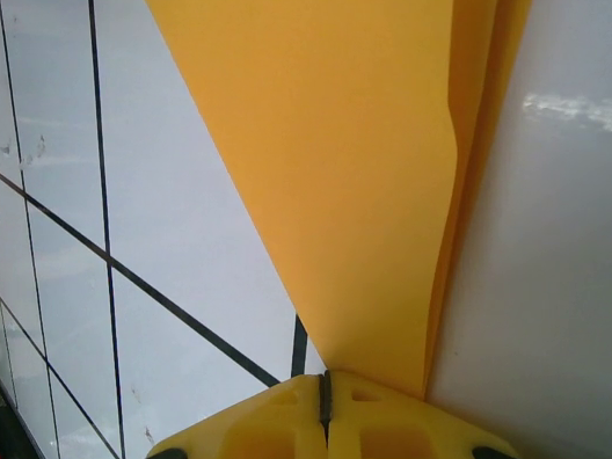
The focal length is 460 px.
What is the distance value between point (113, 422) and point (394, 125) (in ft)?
0.638

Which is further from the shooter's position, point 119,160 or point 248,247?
point 119,160

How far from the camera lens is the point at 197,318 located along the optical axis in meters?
0.131

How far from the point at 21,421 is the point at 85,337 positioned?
0.755ft

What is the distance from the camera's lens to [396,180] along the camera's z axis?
70mm

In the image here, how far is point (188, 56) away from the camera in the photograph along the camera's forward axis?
10.3 cm

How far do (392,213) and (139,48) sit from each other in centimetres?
9.3

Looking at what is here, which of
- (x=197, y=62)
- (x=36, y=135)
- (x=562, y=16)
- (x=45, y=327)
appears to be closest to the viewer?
(x=562, y=16)

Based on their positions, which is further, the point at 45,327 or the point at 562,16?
the point at 45,327

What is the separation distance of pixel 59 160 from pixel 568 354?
0.628ft

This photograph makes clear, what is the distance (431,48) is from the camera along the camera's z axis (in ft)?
0.199

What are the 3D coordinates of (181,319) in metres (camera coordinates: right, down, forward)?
(-0.037, 0.027, 0.138)

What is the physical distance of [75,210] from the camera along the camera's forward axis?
0.186 meters

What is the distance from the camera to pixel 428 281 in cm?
7.1

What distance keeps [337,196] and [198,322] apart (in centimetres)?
7.0

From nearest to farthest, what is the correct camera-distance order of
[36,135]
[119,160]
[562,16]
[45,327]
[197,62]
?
[562,16], [197,62], [119,160], [36,135], [45,327]

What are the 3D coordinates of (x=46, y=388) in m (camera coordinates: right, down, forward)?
(-0.158, 0.098, 0.282)

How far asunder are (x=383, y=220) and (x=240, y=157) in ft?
0.127

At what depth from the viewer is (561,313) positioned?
0.197 ft

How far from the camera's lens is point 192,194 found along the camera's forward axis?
0.120m

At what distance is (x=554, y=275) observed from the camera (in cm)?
6.0

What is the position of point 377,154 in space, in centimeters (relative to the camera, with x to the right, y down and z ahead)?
(1.1, -1.2, 7.1)

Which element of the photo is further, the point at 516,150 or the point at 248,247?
the point at 248,247
